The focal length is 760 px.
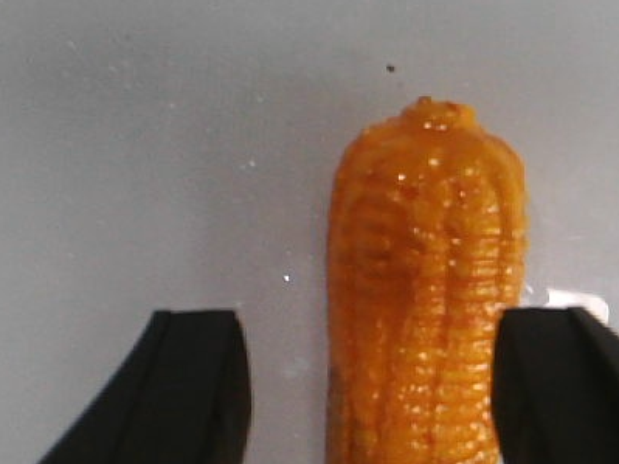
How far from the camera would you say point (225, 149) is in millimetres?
194

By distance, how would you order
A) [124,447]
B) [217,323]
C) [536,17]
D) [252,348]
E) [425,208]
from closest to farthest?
1. [124,447]
2. [217,323]
3. [425,208]
4. [536,17]
5. [252,348]

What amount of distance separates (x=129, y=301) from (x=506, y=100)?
0.358ft

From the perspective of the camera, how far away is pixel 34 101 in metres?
0.197

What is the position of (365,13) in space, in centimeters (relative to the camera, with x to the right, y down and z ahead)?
(1.4, -5.4, 18.4)

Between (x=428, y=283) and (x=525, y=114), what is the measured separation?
0.060 metres

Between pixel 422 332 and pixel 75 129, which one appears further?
pixel 75 129

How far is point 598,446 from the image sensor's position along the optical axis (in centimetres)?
8.7

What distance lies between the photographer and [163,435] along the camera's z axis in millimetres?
88

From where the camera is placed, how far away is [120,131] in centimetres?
19.6

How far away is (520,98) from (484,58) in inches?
0.52

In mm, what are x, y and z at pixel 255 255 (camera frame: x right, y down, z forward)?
(-14, 6, 198)

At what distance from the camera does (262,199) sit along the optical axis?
7.69 inches

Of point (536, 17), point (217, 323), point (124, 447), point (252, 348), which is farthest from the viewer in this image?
point (252, 348)

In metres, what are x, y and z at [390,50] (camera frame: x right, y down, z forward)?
(0.020, -0.045, 0.185)

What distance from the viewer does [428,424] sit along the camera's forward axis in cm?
15.5

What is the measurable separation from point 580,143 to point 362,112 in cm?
5.4

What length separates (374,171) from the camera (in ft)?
0.508

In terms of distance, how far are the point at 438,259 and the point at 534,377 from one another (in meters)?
0.052

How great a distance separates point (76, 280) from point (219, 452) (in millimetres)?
121

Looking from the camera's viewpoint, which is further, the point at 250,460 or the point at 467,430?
the point at 250,460

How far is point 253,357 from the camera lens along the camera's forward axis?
0.666 feet

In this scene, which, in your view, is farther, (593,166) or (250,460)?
(250,460)
